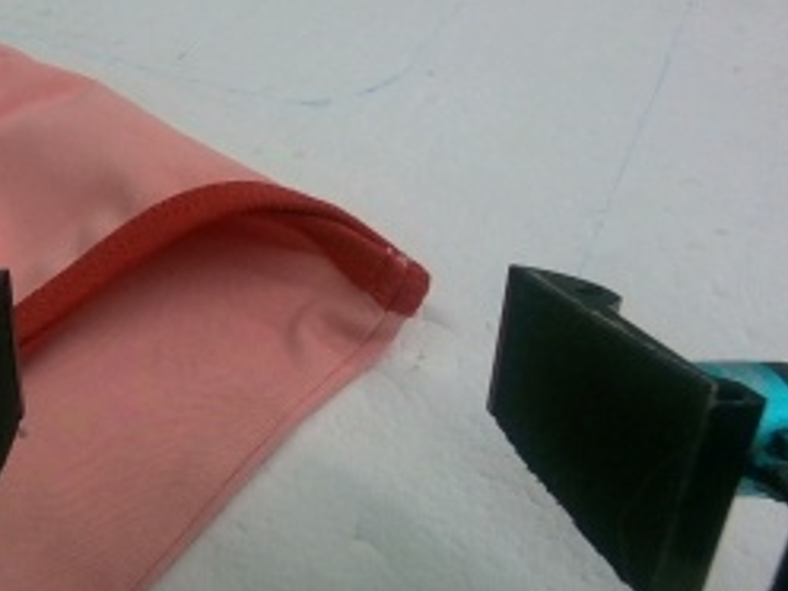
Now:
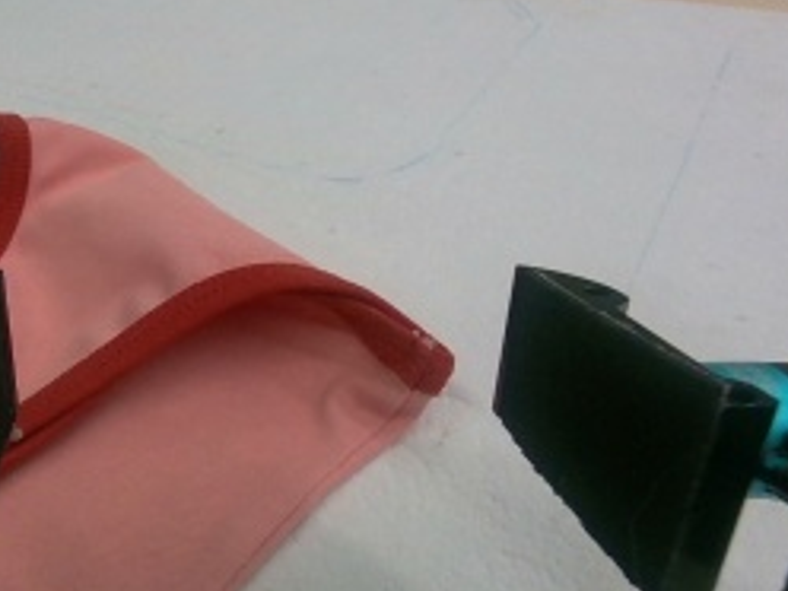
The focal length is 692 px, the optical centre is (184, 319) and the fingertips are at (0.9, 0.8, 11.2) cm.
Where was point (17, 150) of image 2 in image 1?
out of view
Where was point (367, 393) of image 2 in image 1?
[339, 316]
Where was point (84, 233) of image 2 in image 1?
[37, 159]
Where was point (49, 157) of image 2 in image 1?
out of view
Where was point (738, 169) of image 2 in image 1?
[716, 84]
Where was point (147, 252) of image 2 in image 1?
[103, 175]
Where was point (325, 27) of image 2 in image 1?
out of view
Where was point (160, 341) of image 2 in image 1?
[119, 268]
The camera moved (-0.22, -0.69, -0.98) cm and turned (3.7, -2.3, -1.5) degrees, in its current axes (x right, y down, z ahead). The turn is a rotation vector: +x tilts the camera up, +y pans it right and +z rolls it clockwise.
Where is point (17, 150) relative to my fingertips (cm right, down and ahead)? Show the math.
Same point in image 1: out of view, so can't triangulate
Depth ≈ 21.0 cm
Right of the camera = (x − centre x) × depth / focal length = (17 − 184) × 21.0 / 692 = -5.1 cm
Down from the camera = (y − centre y) × depth / focal length = (150 − 319) × 21.0 / 692 = -5.1 cm
From the fingertips = (right, down, depth) − fingertips = (-5.1, -5.1, 21.0) − (0.9, 0.8, 11.2) = (-6.0, -5.9, 9.8) cm
If I closed now, would that point be between the fingertips? no
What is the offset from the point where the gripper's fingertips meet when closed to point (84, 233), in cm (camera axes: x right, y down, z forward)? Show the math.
Same point in image 1: (37, 159)
Lens distortion: small
With the camera's turn undone = (37, 159) rotated by (-3.7, 2.3, 1.5) degrees = (71, 203)
Shift in y = 203 − 233 = -30 px
Pixels from centre = 203 − 319 = -116 px
Depth = (focal length × move down − pixels from centre × move ahead) / shift = (692 × (-0.69) − (-116) × (-0.98)) / (-30) = (-477.48 − 113.68) / (-30) = -591.16 / (-30) = 19.7 cm
Right of the camera = (x − centre x) × depth / focal length = (84 − 184) × 19.7 / 692 = -2.8 cm
Down from the camera = (y − centre y) × depth / focal length = (233 − 319) × 19.7 / 692 = -2.4 cm
From the fingertips = (right, down, depth) − fingertips = (-2.8, -2.4, 19.7) − (0.9, 0.8, 11.2) = (-3.7, -3.2, 8.5) cm
If I closed now, would that point be between the fingertips? no
